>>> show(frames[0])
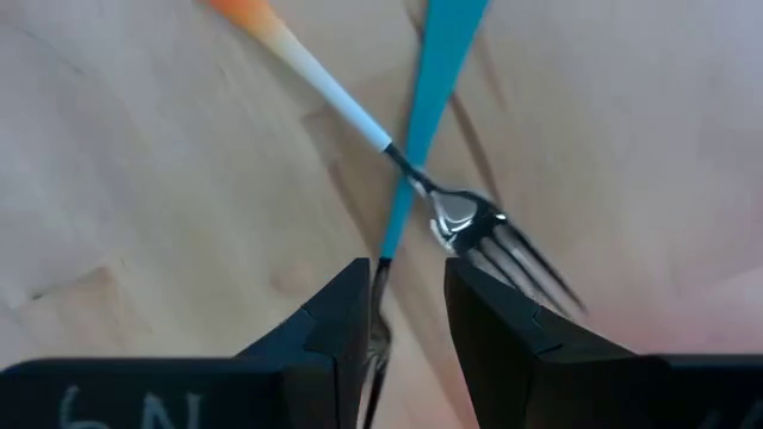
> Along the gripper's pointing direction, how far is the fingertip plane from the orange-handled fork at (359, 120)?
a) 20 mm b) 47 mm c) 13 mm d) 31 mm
d)
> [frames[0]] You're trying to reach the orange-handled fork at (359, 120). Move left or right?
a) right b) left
b)
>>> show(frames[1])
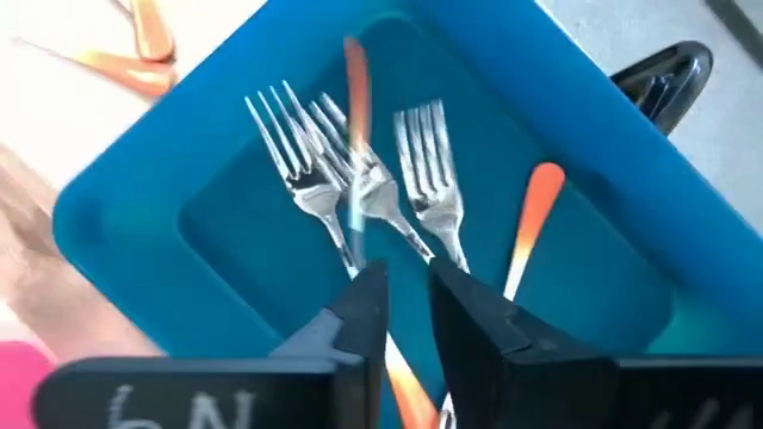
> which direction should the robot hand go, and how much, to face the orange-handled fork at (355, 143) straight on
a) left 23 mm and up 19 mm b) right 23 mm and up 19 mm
a)
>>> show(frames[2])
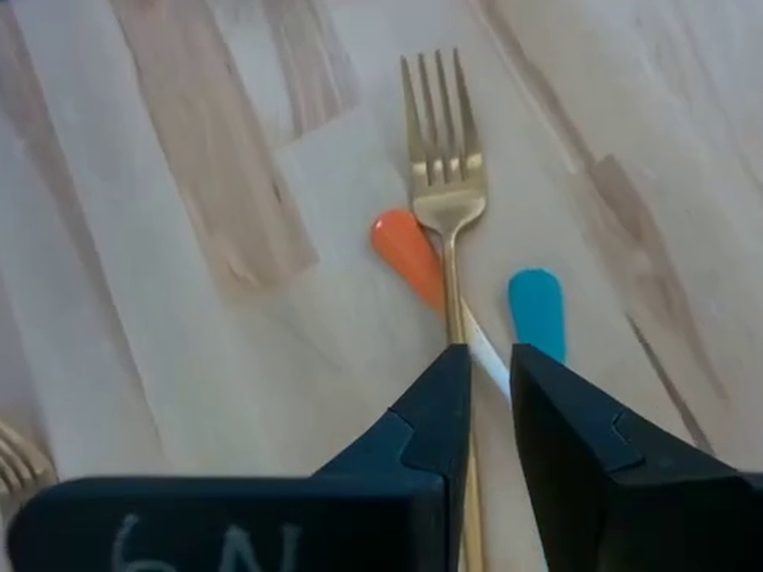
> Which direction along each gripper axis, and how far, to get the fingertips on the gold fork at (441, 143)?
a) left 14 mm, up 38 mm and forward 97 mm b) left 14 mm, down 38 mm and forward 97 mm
a)
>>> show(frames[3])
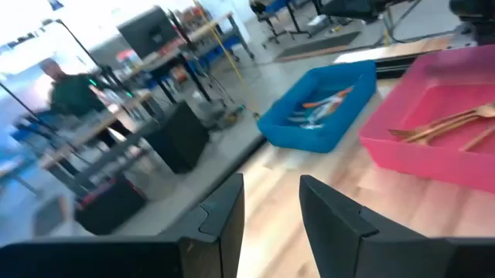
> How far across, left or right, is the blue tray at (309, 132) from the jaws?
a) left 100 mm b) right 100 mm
b)
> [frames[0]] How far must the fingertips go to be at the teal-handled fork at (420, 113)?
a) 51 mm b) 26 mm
a)
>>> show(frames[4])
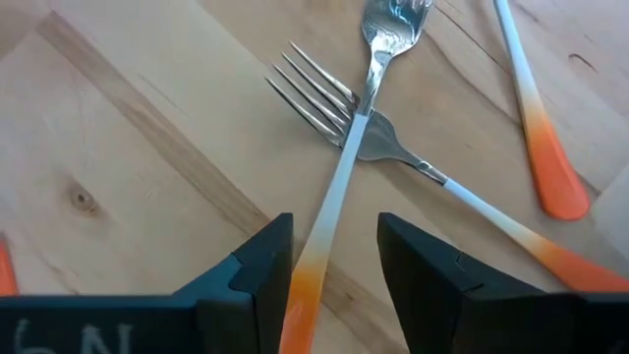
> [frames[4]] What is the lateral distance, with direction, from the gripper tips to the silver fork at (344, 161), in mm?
Right 3 mm
